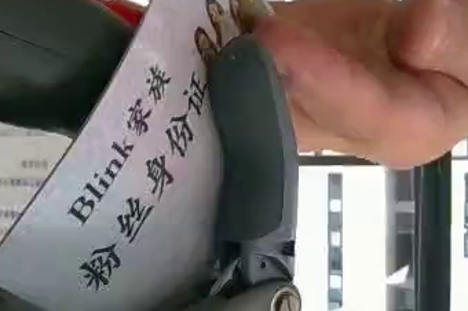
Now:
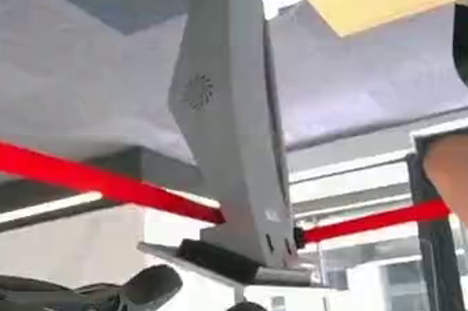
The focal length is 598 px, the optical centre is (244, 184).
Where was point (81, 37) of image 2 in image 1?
out of view
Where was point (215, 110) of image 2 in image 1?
out of view
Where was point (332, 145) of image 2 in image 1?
out of view
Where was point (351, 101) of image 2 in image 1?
out of view
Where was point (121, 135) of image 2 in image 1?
out of view
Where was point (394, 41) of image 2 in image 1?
out of view
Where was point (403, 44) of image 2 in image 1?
out of view
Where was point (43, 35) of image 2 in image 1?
out of view
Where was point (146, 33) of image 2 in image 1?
out of view
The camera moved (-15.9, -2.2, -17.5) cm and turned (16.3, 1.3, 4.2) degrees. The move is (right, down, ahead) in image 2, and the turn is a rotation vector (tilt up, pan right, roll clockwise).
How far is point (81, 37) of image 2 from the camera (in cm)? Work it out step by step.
Match in image 1: out of view, so can't triangulate
Depth by eye ≈ 213.7 cm
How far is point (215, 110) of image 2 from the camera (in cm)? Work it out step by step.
Match in image 1: out of view, so can't triangulate
Depth by eye ≈ 146.0 cm
